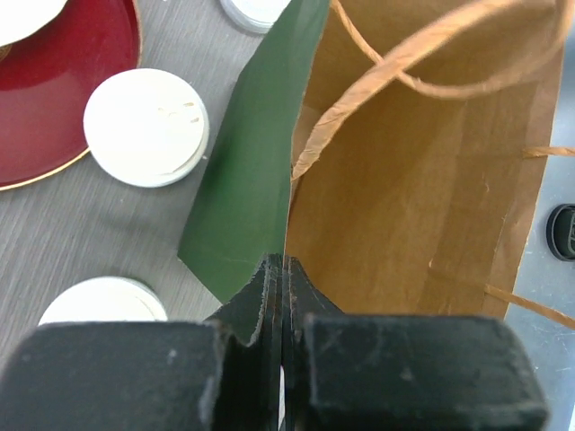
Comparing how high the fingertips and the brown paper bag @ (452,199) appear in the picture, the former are lower.
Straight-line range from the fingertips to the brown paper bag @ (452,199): 14cm.
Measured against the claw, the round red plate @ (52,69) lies left.
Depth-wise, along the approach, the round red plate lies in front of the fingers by 25cm.
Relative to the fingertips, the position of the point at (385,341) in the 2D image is lower.
